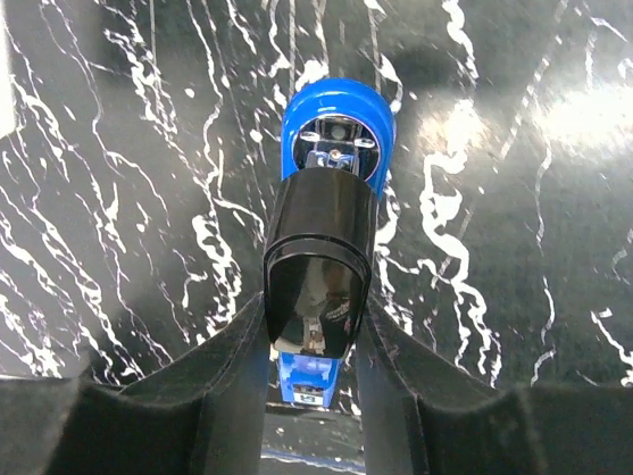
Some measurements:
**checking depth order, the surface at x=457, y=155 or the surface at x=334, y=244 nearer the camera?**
The surface at x=334, y=244.

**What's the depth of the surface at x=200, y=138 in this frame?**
29.4 cm.

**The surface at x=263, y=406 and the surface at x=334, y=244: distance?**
5.7 cm.

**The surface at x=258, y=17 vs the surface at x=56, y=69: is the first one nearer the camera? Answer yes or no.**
Yes.

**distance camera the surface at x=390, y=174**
26.6 cm.

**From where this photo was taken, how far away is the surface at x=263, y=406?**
12.9 cm.

